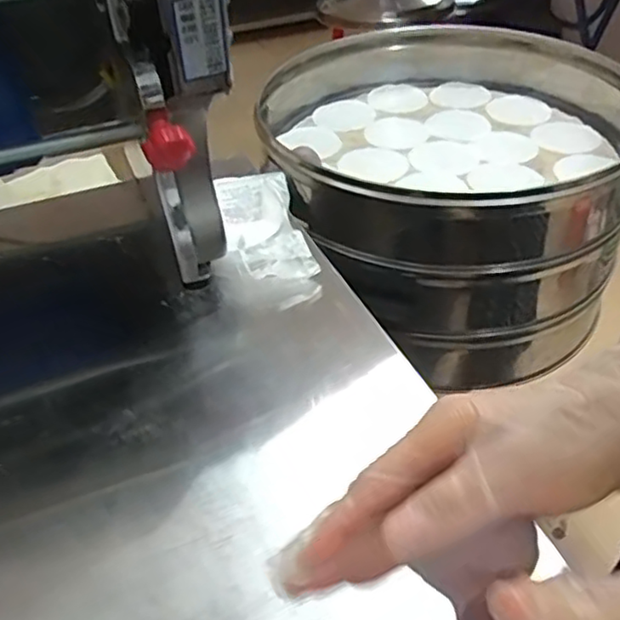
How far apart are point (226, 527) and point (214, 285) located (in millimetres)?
235

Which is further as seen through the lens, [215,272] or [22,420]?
[22,420]

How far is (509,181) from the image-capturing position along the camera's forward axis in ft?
2.93

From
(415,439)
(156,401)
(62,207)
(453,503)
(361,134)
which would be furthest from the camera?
(361,134)

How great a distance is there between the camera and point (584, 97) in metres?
1.00

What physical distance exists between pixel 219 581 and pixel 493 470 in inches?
7.41

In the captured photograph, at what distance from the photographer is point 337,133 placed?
0.99 metres

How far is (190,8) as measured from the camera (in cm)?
41.9

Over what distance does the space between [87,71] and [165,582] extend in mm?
510

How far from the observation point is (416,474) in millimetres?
266

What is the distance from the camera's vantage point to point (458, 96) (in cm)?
106.8

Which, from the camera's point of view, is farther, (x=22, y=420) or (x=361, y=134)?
(x=361, y=134)

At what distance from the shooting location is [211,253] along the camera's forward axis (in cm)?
55.3

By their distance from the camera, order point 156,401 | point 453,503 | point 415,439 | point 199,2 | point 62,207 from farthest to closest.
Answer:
point 62,207 → point 156,401 → point 199,2 → point 415,439 → point 453,503

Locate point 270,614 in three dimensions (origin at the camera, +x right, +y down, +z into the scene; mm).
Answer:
(-21, 160, 346)

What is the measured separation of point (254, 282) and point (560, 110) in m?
0.68

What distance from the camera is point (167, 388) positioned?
62.8 cm

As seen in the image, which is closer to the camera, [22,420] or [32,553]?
[32,553]

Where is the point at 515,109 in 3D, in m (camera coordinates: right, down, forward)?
(0.315, -0.308, 1.013)

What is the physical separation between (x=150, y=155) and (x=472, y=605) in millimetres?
341

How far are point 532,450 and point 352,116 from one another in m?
0.86

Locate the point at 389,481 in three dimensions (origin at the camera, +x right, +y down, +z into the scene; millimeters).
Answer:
(32, 70, 268)

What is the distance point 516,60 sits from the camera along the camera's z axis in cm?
108.8
